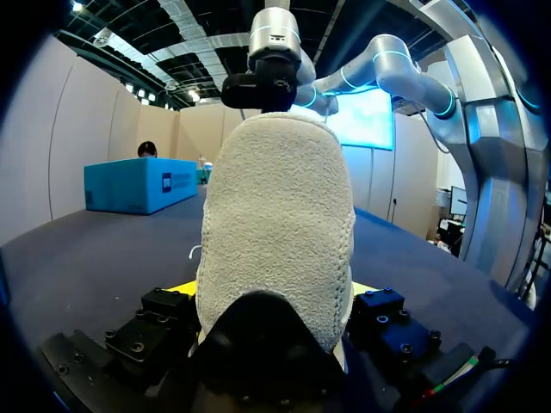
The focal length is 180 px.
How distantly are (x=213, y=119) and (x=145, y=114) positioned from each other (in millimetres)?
1034

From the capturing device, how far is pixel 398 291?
0.15 metres

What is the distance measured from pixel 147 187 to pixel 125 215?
0.10 m

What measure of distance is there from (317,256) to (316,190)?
23 millimetres

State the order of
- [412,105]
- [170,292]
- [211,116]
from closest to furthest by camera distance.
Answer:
[170,292] < [211,116] < [412,105]

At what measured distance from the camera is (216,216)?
0.216 ft

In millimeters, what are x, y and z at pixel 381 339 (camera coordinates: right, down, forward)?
(36, 44, 42)

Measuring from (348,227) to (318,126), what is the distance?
43 mm

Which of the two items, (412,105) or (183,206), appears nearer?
(183,206)

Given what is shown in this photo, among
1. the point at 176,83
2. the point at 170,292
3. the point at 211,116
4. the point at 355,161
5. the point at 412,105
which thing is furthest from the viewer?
the point at 176,83

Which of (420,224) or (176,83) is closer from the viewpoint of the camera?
(420,224)

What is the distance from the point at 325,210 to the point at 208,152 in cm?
264.2

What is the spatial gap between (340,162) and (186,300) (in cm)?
8.9

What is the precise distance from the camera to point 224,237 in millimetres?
63

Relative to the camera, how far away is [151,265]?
6.76 inches

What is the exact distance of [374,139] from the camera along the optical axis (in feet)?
4.59

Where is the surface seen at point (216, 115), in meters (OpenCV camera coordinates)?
(-0.828, -1.367, 2.279)

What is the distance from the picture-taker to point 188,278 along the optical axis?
164 millimetres

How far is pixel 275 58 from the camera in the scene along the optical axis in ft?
0.70

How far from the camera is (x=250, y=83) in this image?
8.27 inches

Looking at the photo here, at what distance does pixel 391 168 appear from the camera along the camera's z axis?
2.02 m

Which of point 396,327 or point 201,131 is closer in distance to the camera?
point 396,327

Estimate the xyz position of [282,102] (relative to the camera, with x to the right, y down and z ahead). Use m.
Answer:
(0.013, -0.156, 0.230)
